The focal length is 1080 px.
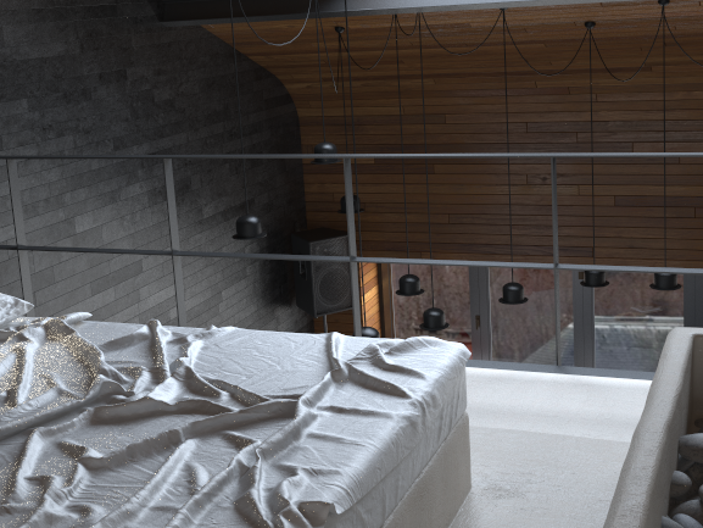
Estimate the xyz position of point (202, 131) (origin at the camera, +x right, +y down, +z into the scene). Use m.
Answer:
(-1.14, -1.02, 8.21)

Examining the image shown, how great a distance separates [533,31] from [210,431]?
5.76 metres

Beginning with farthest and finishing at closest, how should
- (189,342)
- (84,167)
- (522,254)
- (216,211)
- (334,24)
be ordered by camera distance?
(522,254), (216,211), (334,24), (84,167), (189,342)

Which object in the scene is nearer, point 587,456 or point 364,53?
point 587,456

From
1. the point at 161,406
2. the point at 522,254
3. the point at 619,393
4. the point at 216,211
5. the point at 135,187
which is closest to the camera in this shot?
the point at 161,406

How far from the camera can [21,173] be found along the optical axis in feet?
20.6

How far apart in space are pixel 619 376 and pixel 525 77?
15.3ft

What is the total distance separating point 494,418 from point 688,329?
111 cm

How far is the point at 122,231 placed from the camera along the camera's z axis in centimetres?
726

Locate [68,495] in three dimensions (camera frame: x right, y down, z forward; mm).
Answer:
(-578, 472, 2234)

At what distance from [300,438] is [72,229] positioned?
4636 millimetres

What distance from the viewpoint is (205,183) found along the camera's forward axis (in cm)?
828

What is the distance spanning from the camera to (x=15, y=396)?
9.20ft

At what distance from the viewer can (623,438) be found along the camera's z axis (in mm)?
3893

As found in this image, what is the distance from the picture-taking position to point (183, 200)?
798 centimetres

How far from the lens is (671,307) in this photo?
9510mm

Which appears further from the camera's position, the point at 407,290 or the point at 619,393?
the point at 407,290

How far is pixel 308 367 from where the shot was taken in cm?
293

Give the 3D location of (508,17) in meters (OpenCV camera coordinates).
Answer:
(1.09, -1.71, 7.42)

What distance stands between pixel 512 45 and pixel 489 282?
2.72 metres

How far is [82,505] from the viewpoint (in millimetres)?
2194

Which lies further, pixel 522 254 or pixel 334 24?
pixel 522 254

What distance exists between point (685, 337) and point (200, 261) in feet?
18.2
